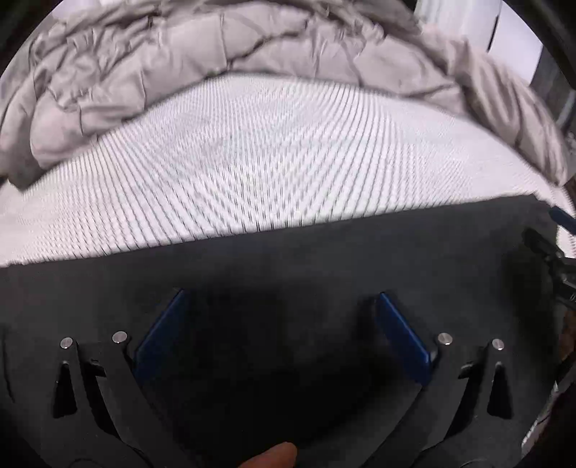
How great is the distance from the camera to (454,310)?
0.302 ft

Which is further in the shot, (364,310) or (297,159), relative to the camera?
(297,159)

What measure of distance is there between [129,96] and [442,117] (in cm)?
56.4

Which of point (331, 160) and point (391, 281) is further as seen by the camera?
point (331, 160)

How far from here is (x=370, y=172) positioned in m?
0.20

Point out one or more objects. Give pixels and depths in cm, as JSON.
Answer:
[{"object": "white ribbed mattress cover", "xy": [252, 162], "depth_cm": 20.2}, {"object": "rumpled grey duvet", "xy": [180, 54], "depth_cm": 25.4}]

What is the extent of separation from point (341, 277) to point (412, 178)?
0.538ft

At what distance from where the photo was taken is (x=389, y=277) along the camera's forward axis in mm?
107

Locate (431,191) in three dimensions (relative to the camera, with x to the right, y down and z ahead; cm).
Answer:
(15.6, -4.0, 19.5)

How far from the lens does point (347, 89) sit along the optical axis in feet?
1.05

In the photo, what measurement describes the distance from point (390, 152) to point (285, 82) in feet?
0.73

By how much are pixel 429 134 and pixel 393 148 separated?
113 millimetres

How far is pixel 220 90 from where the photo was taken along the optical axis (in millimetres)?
302

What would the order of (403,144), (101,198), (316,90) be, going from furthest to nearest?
(316,90), (403,144), (101,198)

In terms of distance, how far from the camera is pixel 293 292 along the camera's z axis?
0.10 meters

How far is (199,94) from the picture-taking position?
0.970 feet

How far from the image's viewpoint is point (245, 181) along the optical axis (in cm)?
18.7

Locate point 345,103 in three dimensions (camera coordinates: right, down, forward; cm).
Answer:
(9.4, -19.2, 29.1)
